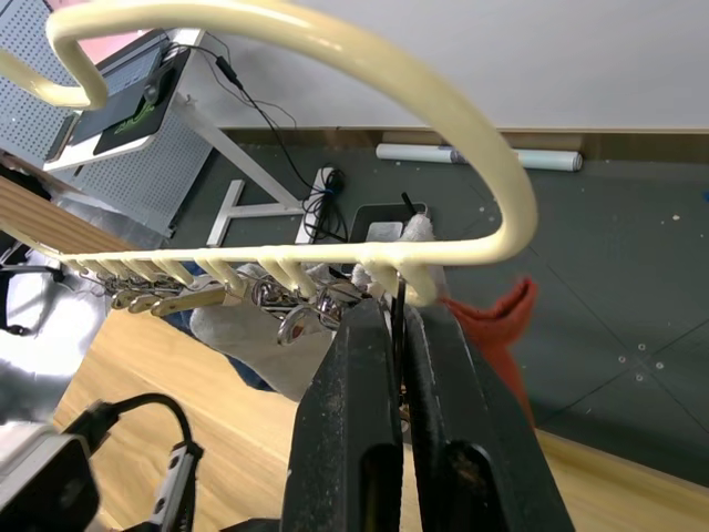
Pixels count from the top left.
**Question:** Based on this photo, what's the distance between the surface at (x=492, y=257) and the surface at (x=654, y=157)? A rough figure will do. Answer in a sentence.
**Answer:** The Euclidean distance from the surface at (x=492, y=257) to the surface at (x=654, y=157) measures 110 centimetres.

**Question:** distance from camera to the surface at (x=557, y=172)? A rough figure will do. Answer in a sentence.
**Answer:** The estimated depth of the surface at (x=557, y=172) from the camera is 106 centimetres.

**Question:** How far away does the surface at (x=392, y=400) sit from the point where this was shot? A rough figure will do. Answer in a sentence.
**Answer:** From the viewpoint of this photo, the surface at (x=392, y=400) is 6 centimetres away.

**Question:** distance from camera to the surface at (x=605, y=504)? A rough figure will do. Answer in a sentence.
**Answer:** Along the camera's viewing axis, the surface at (x=605, y=504) is 27 centimetres out.

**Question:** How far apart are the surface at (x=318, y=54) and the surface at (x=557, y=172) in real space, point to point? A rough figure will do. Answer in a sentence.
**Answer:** Going straight from the surface at (x=318, y=54) to the surface at (x=557, y=172) covers 113 centimetres.

